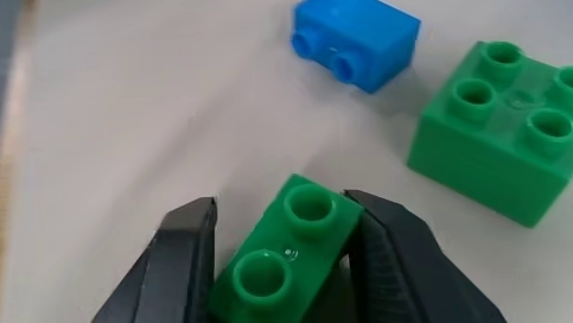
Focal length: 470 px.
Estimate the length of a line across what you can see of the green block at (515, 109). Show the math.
Actual span ≈ 3.5 cm
Edges: (471, 197), (539, 62)
Apparent span = √((539 − 471)² + (197 − 62)²) = 151 px
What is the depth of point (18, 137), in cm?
13.4
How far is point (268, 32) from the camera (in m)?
0.160
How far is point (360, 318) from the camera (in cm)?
8.9
